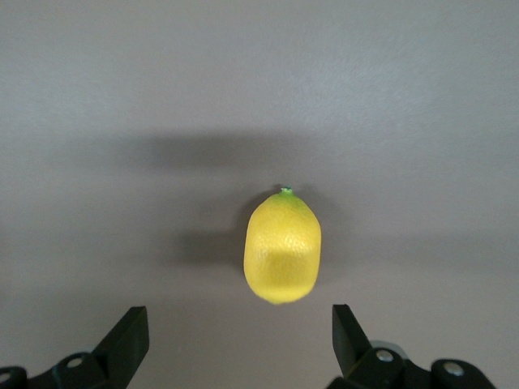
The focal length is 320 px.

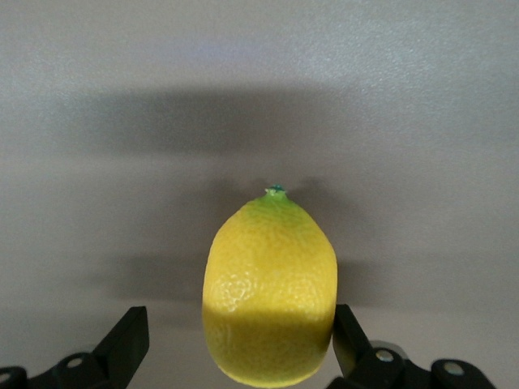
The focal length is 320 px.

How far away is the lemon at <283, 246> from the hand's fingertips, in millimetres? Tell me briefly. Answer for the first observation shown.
It measures 77 millimetres.
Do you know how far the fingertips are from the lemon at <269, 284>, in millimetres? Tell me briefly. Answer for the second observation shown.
approx 51 millimetres
